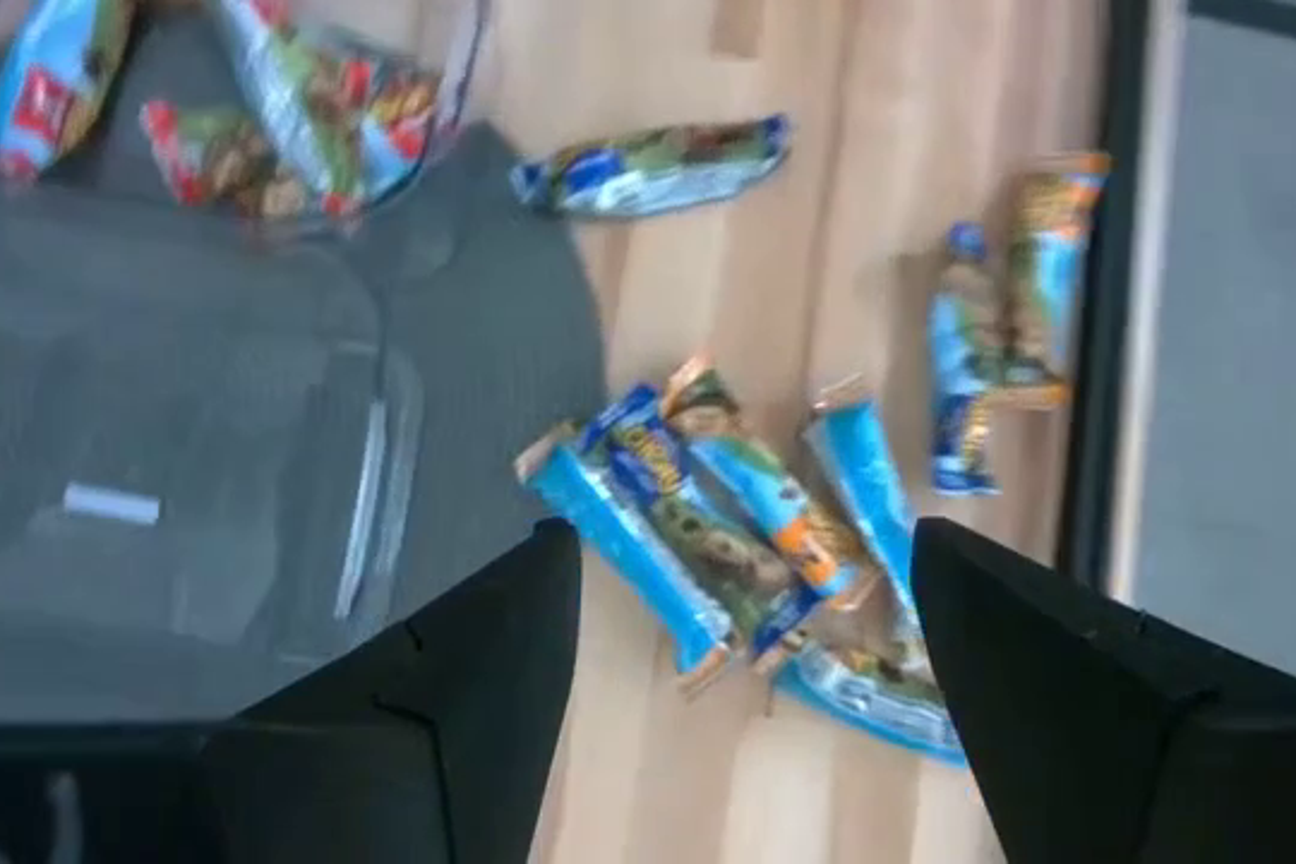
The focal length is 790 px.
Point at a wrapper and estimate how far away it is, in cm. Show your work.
Pixel: (651, 171)
Endpoints: (519, 197), (788, 145)
Apparent span = √((788 − 519)² + (197 − 145)²) = 274 px
Real span ≈ 13.0 cm
Distance = focal length × real span / apparent span = 790 × 13.0 / 274 = 37.5 cm
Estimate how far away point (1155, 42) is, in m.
0.41
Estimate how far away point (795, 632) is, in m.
0.35
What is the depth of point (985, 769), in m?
0.09
